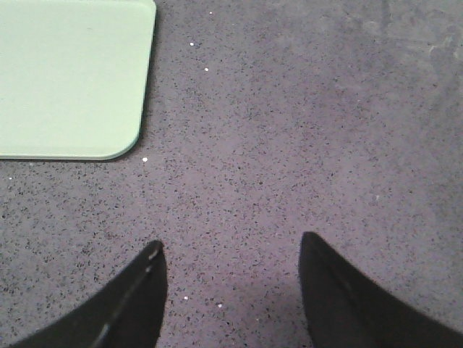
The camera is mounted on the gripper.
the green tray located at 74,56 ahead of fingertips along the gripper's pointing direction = 34.5 cm.
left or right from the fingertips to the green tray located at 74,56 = Left.
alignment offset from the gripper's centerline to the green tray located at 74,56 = Left by 18.9 cm and up by 4.3 cm.
